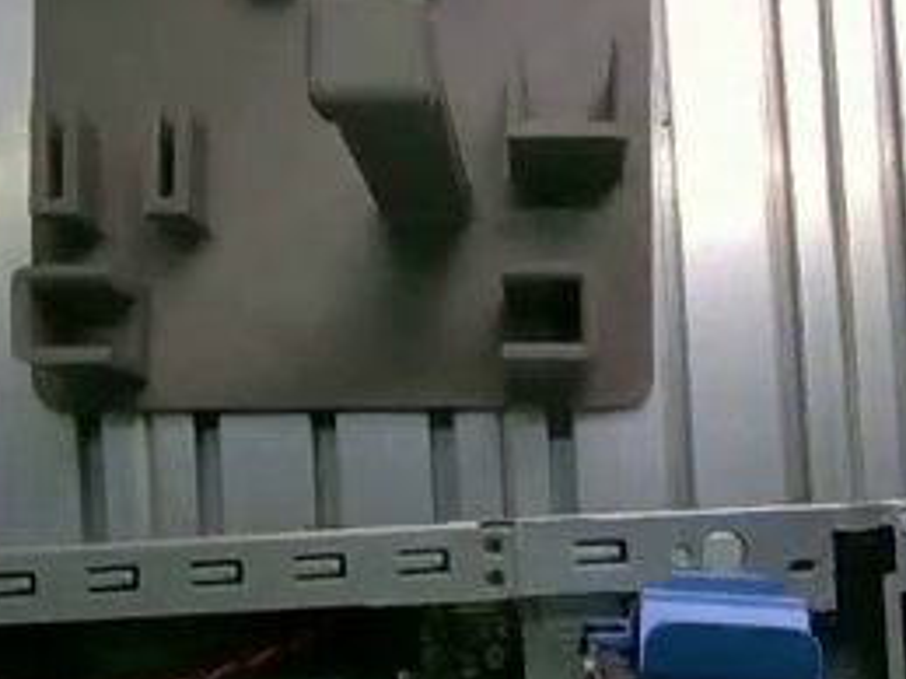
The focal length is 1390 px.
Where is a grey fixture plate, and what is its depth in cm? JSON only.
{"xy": [215, 106], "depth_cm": 46.0}
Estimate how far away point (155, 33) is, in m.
0.46
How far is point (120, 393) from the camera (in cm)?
45.5
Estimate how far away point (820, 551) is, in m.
0.30
